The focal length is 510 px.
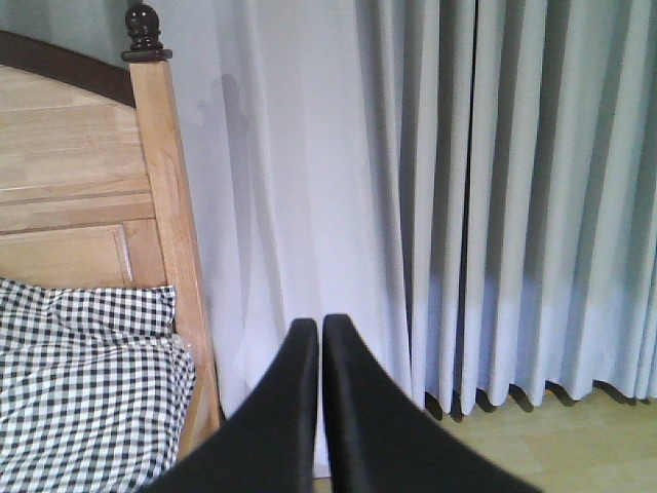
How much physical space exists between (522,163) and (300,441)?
130.4 centimetres

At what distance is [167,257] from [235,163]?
256mm

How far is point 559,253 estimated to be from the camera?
4.382 feet

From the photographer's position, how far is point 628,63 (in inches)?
48.09

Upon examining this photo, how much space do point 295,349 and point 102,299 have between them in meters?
1.014

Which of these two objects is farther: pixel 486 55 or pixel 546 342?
pixel 546 342

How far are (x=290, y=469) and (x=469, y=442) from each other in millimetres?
1518

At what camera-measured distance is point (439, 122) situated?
4.062 feet

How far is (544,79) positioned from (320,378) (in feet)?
4.329

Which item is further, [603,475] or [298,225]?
[603,475]

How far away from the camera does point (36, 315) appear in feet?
3.145

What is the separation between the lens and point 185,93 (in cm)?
107.9

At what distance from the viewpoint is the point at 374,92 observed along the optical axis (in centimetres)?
117.2

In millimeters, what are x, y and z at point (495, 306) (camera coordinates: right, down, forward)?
(481, 223, 1403)

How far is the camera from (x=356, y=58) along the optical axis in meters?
1.061

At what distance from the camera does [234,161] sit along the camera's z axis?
113.2cm

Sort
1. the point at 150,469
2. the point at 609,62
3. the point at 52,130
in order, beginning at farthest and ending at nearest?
1. the point at 609,62
2. the point at 52,130
3. the point at 150,469

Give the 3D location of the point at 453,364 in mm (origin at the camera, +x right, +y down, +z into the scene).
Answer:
(371, 386, 1422)

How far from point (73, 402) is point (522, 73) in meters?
1.126

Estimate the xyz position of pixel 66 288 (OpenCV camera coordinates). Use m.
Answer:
(-0.509, 0.128, 1.036)

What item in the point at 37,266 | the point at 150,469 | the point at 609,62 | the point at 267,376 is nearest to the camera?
the point at 267,376

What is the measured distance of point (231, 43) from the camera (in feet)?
3.465
